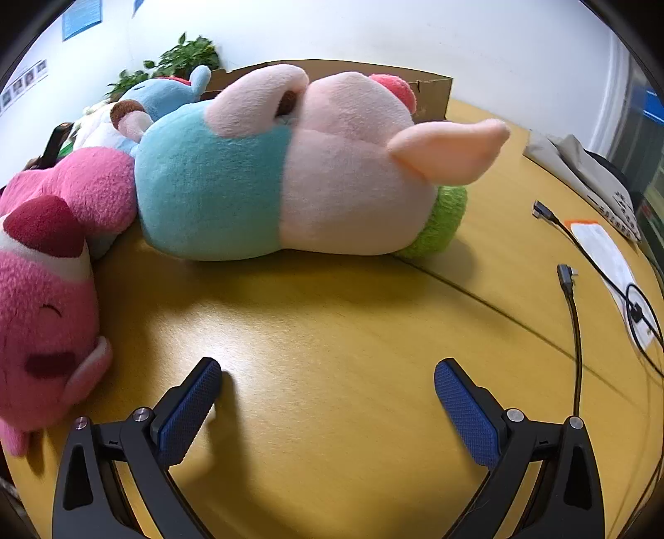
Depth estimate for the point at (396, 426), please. 9.5 cm
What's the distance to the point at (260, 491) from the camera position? 7.7 cm
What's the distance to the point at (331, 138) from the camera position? 9.3 cm
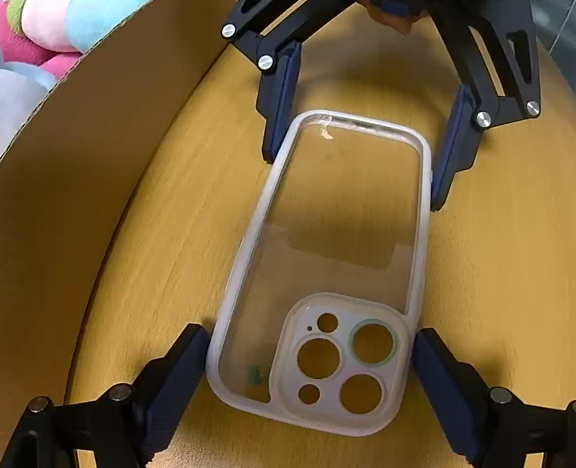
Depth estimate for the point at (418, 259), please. 12.9 cm
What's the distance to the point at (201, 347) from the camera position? 10.6 cm
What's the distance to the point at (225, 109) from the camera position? 17.7 cm
